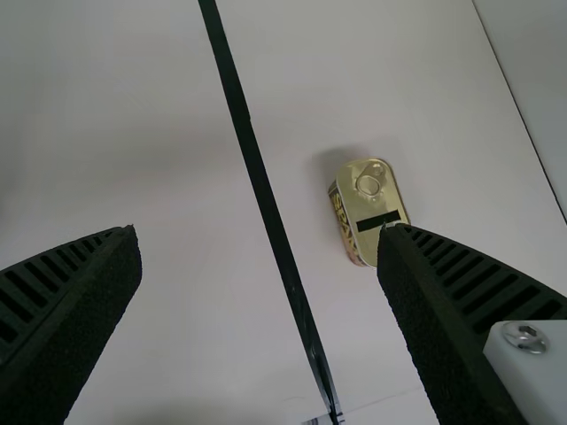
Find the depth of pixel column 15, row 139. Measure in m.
0.354 m
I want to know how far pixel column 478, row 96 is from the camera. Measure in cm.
39.9 cm
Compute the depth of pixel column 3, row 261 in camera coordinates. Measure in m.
0.334 m
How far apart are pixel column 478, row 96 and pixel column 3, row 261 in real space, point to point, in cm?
53.4 cm
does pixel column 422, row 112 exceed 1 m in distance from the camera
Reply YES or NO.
NO
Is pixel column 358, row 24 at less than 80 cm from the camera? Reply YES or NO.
YES
